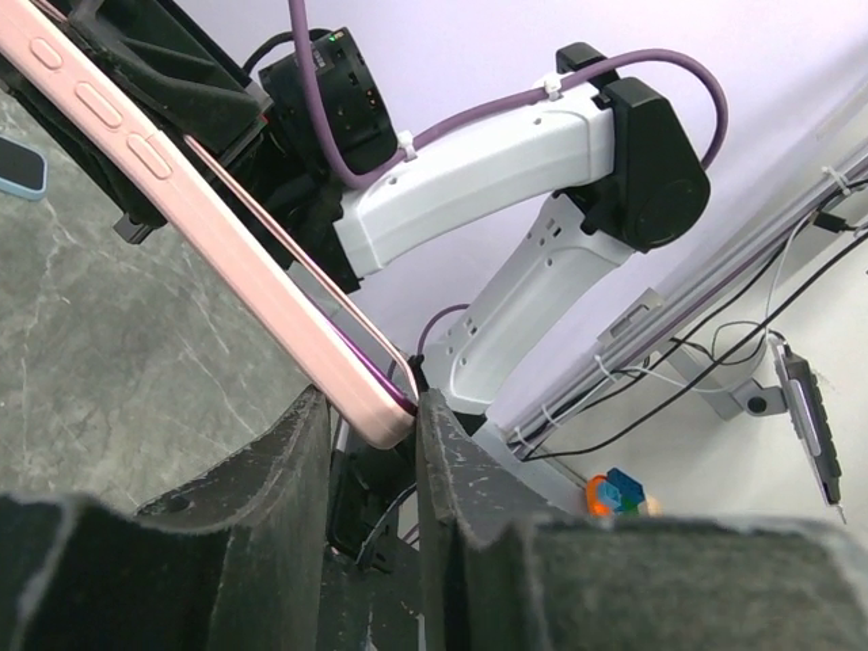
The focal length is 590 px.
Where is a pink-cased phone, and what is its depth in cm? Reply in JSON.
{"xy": [25, 27], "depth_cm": 11.9}
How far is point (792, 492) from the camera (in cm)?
115.1
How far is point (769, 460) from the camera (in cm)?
111.4
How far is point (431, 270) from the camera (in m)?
0.798
